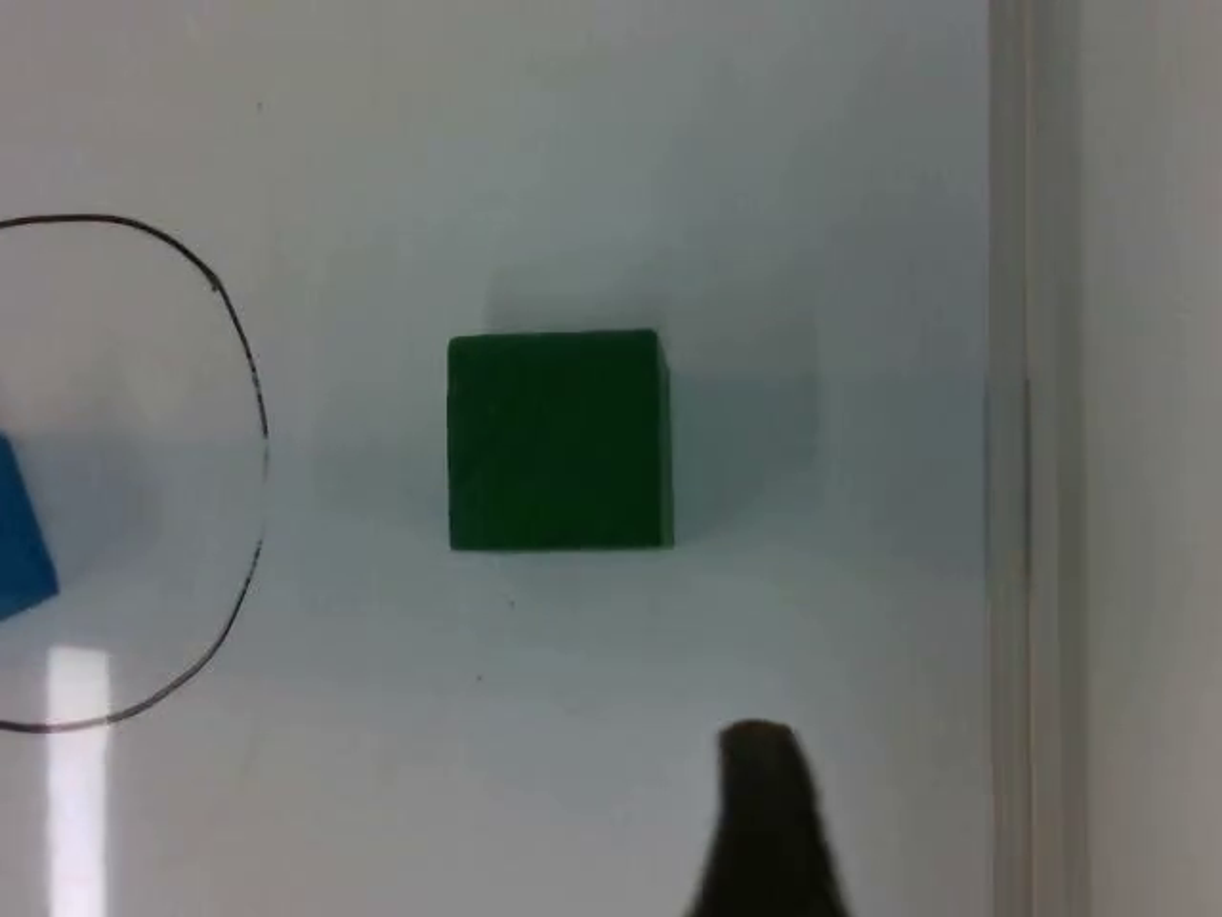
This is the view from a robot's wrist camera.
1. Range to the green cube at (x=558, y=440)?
25.8 centimetres.
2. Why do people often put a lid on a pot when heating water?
A lid keeps the heat in, so the water boils sooner.
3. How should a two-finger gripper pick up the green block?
Grip it by two opposite sides
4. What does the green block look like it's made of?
Possibly painted wood or plastic
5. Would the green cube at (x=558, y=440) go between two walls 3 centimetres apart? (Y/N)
N.
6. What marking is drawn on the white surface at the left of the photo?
It's a thin, dark curved line, like part of a circle or oval.
